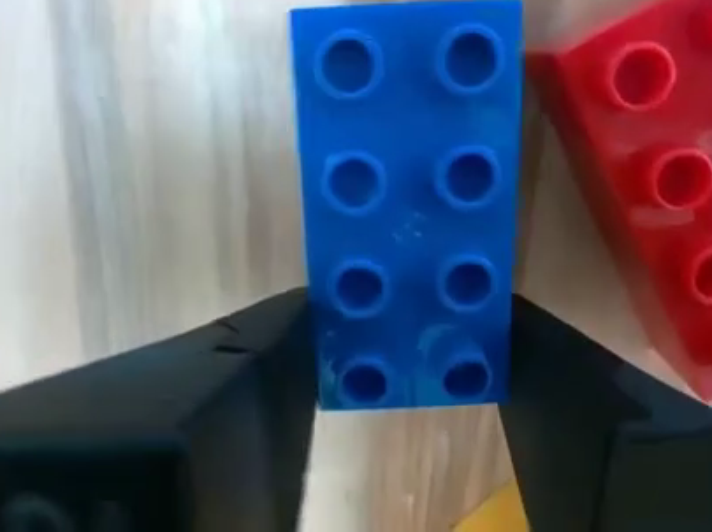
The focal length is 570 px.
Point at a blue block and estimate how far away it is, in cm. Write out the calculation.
Pixel: (406, 67)
Edges: (405, 4), (426, 404)
Size in the image = √((426 − 405)² + (404 − 4)²) = 401 px
True size ≈ 6.0 cm
Distance = focal length × true size / size in the image = 570 × 6.0 / 401 = 8.5 cm
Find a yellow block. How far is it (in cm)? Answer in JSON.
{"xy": [496, 506], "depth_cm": 12.5}
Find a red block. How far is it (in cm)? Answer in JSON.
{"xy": [688, 109], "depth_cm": 8.5}
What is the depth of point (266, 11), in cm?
10.0
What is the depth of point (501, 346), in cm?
8.7
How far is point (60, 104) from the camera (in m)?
0.11
